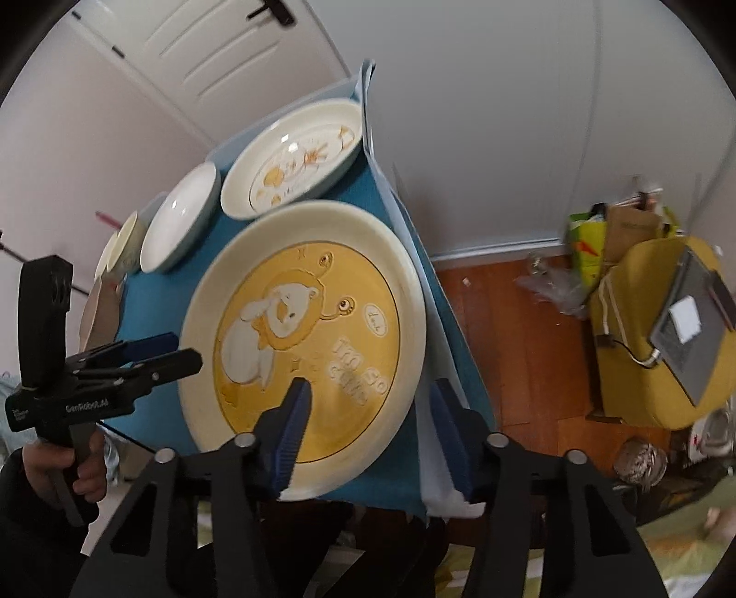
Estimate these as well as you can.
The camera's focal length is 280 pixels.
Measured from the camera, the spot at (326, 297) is 19.4 cm away.
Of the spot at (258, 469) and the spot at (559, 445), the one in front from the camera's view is the spot at (258, 469).
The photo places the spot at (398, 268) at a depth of 15.5 cm.
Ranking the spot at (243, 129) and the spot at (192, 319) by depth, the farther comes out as the spot at (243, 129).
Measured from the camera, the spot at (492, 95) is 39.2 cm away.
